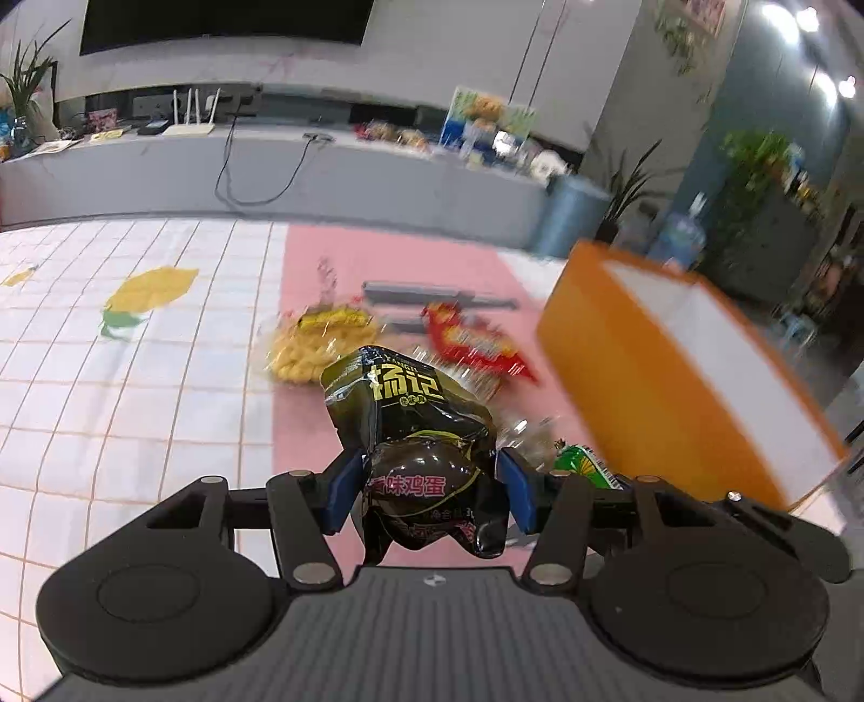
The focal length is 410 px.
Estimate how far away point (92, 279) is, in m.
0.300
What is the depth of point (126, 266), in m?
0.329
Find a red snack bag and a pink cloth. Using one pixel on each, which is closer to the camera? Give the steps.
Red snack bag: pixel (475, 344), depth ≈ 31.6 cm
Pink cloth: pixel (304, 434), depth ≈ 25.6 cm
Depths: 25.6 < 31.6
Closer to the camera: pink cloth
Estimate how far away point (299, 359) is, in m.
0.264
